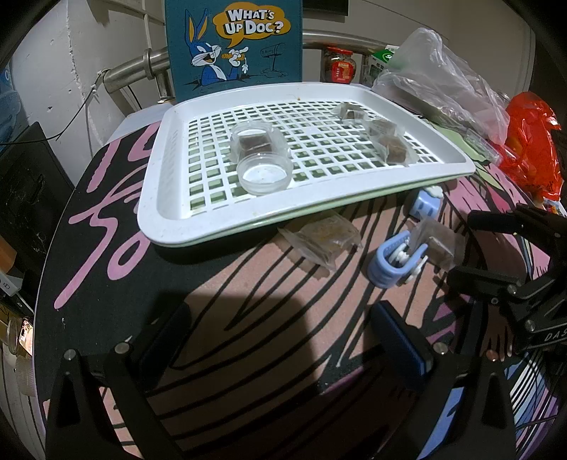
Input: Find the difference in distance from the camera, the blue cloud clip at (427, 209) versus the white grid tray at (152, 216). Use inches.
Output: About 1.1in.
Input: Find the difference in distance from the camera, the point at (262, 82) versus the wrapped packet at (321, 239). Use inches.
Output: About 9.3in.
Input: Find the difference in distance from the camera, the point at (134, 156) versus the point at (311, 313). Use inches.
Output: About 4.3in.
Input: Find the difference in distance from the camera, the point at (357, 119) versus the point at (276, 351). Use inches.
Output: About 4.8in.
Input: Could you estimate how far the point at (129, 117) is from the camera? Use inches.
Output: About 14.2in.
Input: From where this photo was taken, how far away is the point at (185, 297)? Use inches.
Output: About 4.7in.
